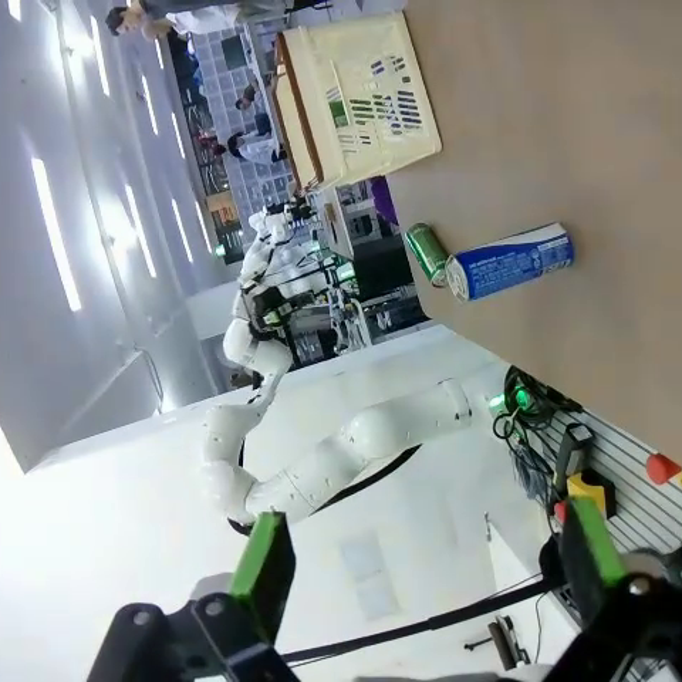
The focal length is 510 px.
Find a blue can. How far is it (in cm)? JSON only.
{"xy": [515, 263], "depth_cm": 50.4}
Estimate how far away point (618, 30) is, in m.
0.323
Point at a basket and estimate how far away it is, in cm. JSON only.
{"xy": [360, 91], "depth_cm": 71.6}
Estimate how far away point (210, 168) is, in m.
7.024
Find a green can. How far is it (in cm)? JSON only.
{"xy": [426, 255], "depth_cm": 91.4}
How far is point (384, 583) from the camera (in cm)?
228.3
